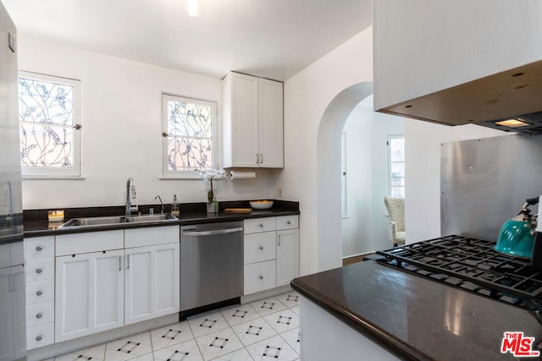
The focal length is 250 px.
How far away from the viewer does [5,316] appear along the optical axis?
79 cm

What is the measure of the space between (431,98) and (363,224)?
12.7 feet

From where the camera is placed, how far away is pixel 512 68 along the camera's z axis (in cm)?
48

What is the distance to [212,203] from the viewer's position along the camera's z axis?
109 inches

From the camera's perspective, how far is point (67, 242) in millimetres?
1781

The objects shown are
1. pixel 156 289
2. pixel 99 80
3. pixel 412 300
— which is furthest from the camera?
pixel 99 80

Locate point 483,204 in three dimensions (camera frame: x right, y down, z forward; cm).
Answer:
(113, 13, 132)

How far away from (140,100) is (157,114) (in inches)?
8.5

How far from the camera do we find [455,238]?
1365 mm

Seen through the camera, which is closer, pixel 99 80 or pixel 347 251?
pixel 99 80

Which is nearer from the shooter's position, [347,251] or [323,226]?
[323,226]

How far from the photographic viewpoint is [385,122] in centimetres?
417

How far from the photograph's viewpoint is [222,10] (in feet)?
5.93

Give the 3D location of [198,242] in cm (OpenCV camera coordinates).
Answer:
(-65, 56, 223)

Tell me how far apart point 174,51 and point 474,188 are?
8.58ft

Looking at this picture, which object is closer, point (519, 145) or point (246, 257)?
point (519, 145)

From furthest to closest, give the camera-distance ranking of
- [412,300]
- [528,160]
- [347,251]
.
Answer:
[347,251], [528,160], [412,300]

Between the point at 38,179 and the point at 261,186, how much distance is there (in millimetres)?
2231

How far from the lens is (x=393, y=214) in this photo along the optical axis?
3678mm

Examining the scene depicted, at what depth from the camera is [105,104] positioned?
2.46 meters

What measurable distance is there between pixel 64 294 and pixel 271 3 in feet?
8.34

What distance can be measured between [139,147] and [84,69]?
86 cm

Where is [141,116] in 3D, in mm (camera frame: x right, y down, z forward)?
(-1368, -682, 2631)
